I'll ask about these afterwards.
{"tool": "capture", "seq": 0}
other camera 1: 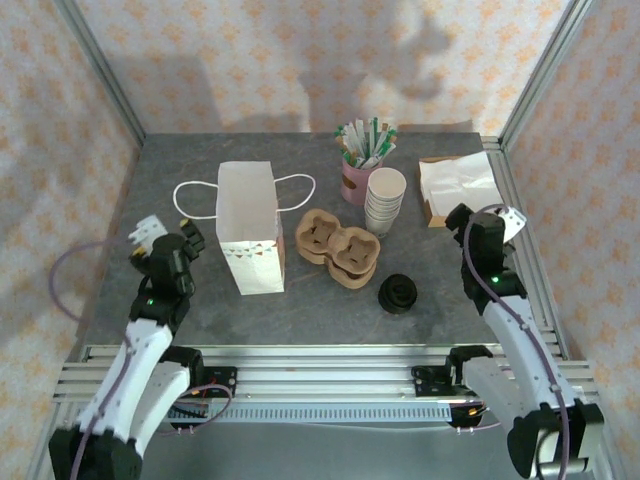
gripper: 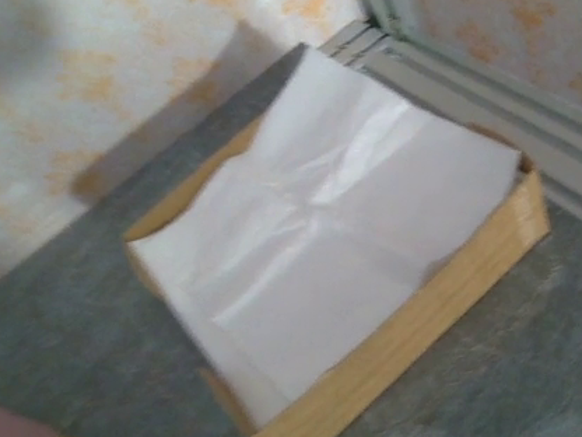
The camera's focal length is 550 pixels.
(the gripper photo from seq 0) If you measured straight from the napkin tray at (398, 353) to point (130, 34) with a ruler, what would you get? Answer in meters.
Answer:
About 0.379 meters
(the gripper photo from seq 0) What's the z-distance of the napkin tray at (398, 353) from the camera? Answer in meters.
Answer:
About 0.291 meters
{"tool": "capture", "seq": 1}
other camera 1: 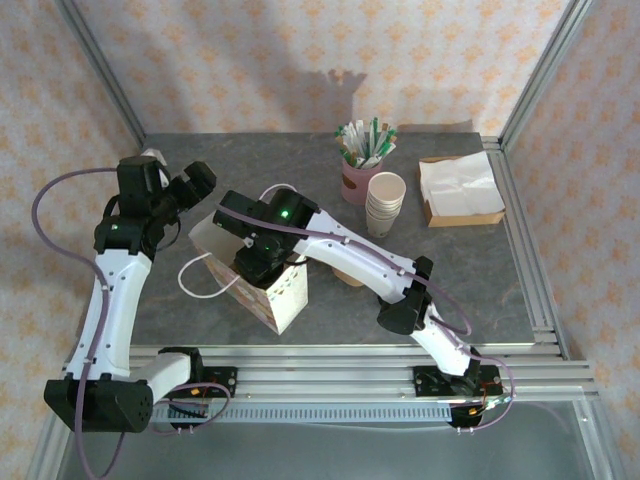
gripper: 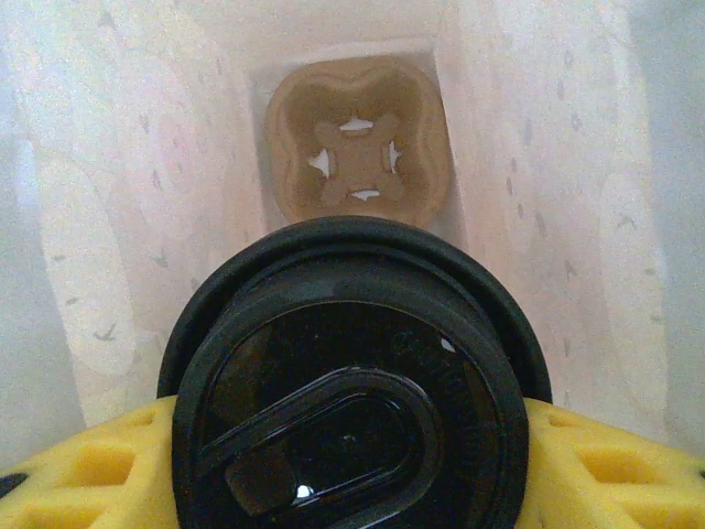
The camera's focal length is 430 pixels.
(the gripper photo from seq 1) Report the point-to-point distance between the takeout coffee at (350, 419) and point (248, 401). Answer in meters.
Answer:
About 0.020 meters
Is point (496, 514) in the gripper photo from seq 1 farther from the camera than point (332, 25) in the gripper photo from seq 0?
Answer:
No
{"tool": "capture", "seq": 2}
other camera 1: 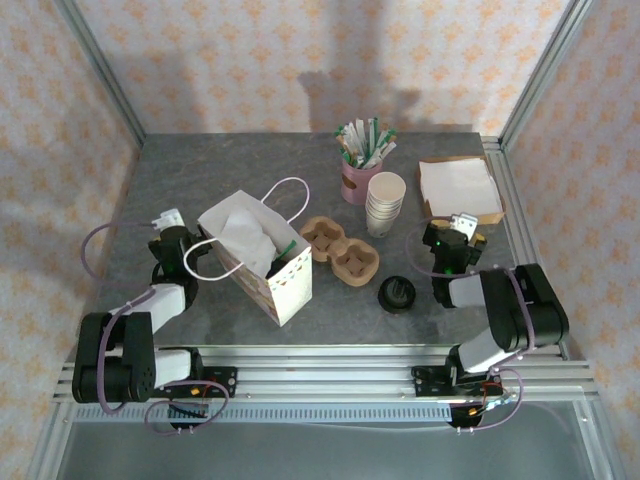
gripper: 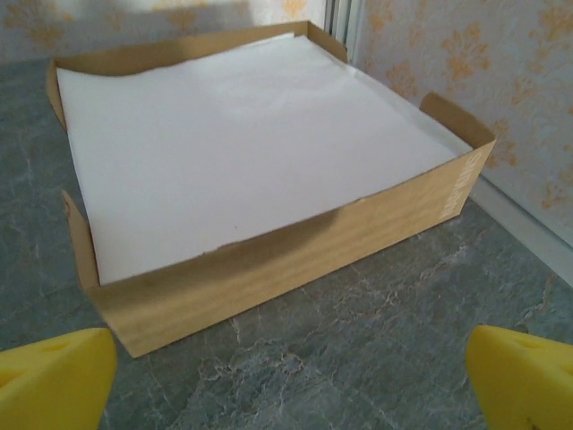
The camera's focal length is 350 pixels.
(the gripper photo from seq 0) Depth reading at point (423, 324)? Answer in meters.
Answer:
About 0.289 meters
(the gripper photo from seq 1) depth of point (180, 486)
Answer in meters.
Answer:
About 0.075 meters
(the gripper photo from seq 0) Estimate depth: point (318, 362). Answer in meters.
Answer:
About 0.294 meters
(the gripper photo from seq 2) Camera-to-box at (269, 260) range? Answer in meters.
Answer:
About 0.151 meters
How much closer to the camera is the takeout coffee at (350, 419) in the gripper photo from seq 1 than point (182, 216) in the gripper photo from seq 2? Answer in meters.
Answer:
0.086 meters
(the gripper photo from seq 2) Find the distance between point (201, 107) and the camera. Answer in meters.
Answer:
About 0.227 meters
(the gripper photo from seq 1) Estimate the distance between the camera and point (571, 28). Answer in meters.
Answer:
About 0.244 meters
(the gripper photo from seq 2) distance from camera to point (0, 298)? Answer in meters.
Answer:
About 0.176 meters
